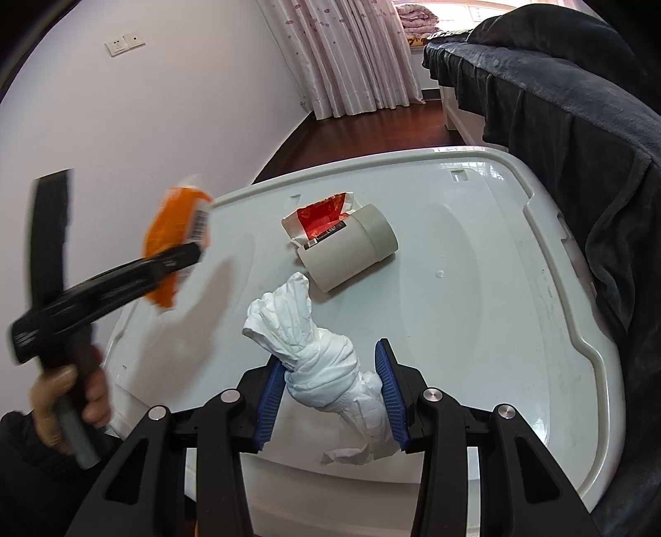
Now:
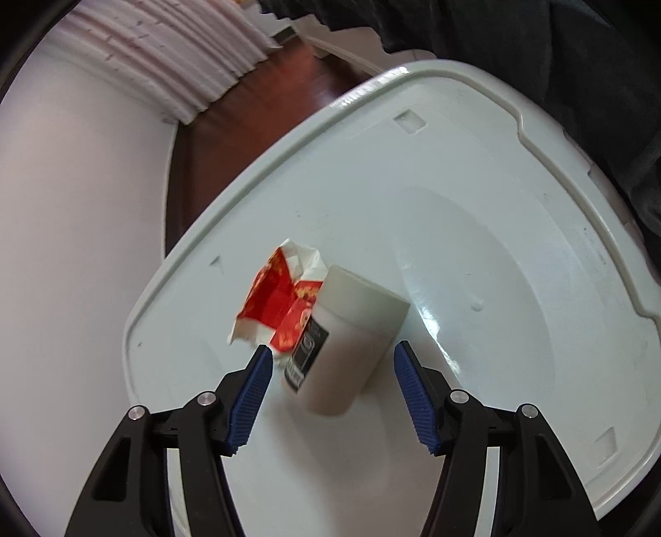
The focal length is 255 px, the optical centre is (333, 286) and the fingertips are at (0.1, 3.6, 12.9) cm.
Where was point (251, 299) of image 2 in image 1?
[309, 211]
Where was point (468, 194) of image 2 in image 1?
[467, 221]
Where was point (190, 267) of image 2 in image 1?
[273, 194]
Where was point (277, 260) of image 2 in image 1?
[338, 199]
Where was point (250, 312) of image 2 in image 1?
[302, 218]
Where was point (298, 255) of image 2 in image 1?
[352, 204]
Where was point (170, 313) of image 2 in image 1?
[238, 214]
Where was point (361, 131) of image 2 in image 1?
[427, 169]
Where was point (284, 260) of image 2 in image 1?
[343, 202]
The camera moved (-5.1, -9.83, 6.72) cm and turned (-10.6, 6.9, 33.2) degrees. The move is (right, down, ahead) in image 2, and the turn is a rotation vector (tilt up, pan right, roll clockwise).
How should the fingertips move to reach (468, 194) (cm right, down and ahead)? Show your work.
In image 1: (467, 221)
Lens distortion: large, but it has little effect on this depth
Without the rotation = (467, 221) rotated by (10.6, -6.9, -33.2) degrees = (369, 115)
Shift in x = 369 - 468 = -99 px
Pixels from centre = 369 - 333 = 36 px
Depth = (focal length * move right - pixels from centre * move ahead) / shift = (255 * (-5.1) - 36 * 6.72) / (-99) = (-1300.5 - 241.92) / (-99) = -1542.42 / (-99) = 15.6 cm
Right of the camera ~ 9.8 cm
Down from the camera ~ -6.6 cm
Offset = (right, down, depth) - fingertips = (9.8, -6.6, 15.6) - (0.1, 3.6, 12.9) = (9.7, -10.2, 2.7) cm
Would closing now pinch that exact spot? no
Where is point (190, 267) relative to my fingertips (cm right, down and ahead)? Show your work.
In image 1: (273, 194)
Lens distortion: large, but it has little effect on this depth
Without the rotation = (273, 194) rotated by (10.6, -6.9, -33.2) degrees = (174, 198)
Shift in y = 198 - 267 = -69 px
Pixels from centre = 198 - 286 = -88 px
Depth = (focal length * move down - pixels from centre * move ahead) / shift = (255 * (-9.83) - (-88) * 6.72) / (-69) = (-2506.65 - (-591.36)) / (-69) = -1915.29 / (-69) = 27.8 cm
Right of the camera ~ -17.7 cm
Down from the camera ~ -2.4 cm
Offset = (right, down, depth) - fingertips = (-17.7, -2.4, 27.8) - (0.1, 3.6, 12.9) = (-17.8, -6.0, 14.9) cm
Would closing now pinch that exact spot? no
